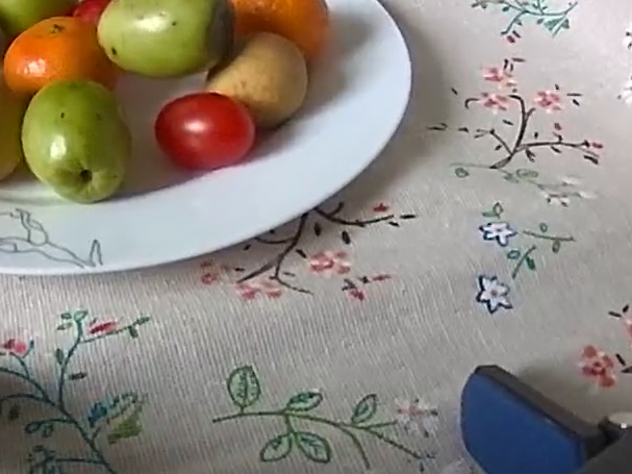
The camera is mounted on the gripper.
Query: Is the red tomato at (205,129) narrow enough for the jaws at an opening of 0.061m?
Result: yes
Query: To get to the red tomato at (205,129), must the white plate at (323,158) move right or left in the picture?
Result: left
